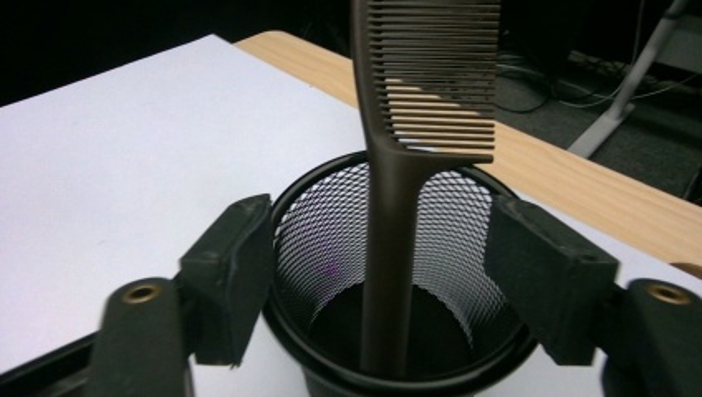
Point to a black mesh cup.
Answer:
[331, 240]

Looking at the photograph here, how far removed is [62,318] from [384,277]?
212 mm

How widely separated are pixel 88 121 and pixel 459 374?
1.302ft

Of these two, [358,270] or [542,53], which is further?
[542,53]

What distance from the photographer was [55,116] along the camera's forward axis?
0.351 meters

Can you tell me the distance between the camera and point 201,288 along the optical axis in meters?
0.063

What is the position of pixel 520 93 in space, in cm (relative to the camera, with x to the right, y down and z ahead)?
(73.5, -45.1, 154.6)

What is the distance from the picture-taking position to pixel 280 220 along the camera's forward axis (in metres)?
0.122

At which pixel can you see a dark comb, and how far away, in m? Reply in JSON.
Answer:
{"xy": [398, 166], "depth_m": 0.092}

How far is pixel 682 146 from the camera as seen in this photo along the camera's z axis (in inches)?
49.39

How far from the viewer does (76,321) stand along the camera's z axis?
20.3 centimetres

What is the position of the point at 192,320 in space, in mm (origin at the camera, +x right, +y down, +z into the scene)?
(-27, 21, 62)

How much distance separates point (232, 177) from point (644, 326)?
0.267m

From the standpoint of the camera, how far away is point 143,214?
259mm

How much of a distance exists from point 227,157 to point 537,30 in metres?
1.528

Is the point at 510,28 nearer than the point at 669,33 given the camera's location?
No

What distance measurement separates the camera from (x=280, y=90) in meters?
0.372

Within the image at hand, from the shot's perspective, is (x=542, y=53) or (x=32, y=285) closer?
(x=32, y=285)

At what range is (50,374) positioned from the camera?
0.053 m
